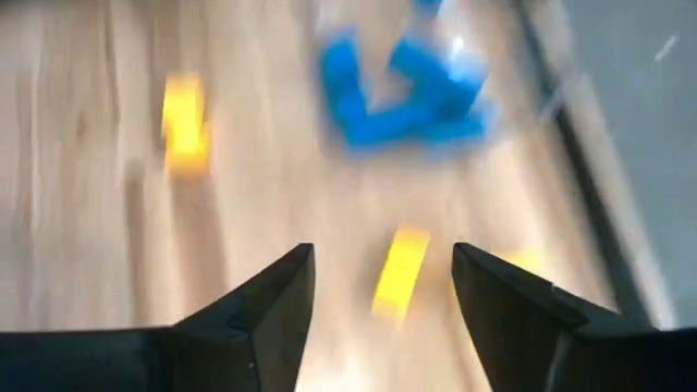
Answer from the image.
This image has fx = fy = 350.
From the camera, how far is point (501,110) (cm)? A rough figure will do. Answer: About 34 cm.
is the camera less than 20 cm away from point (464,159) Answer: No.
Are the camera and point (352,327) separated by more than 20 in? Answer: No.
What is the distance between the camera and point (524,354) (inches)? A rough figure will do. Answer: About 3 in.
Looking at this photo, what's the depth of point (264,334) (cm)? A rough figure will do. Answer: About 6 cm.
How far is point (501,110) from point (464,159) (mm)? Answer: About 63 mm.
